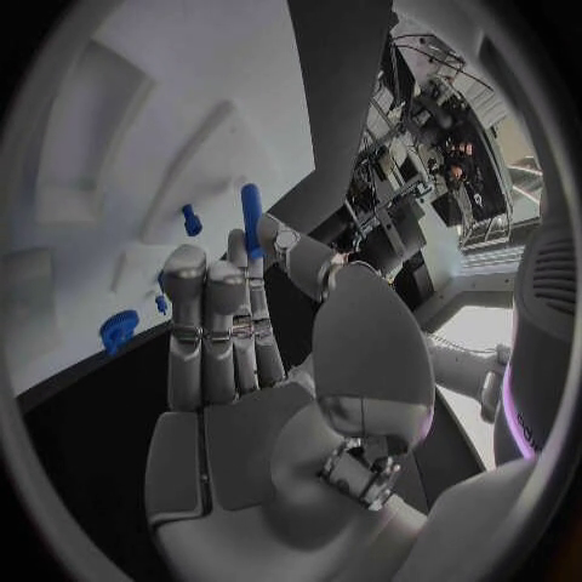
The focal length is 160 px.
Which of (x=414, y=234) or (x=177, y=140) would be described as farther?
(x=414, y=234)

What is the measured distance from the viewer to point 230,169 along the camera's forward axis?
0.381 feet

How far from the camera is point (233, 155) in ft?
0.347

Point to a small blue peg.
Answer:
(251, 218)

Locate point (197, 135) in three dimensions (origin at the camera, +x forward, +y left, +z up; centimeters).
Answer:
(7.2, 5.4, 7.5)

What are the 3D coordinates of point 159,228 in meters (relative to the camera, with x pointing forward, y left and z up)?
(0.108, 0.107, 0.042)

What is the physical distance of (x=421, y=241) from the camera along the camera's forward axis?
94.4cm

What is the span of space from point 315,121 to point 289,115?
41 mm

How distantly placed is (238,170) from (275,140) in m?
0.040

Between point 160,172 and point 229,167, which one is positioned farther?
point 229,167

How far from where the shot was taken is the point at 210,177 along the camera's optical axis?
0.108m

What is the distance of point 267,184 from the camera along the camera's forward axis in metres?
0.174

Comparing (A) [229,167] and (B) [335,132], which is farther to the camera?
(B) [335,132]

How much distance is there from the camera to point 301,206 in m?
0.318

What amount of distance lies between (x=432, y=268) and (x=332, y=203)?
3.288m

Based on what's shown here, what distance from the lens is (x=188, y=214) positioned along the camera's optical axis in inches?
4.27

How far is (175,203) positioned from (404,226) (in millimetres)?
1334

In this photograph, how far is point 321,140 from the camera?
0.158m
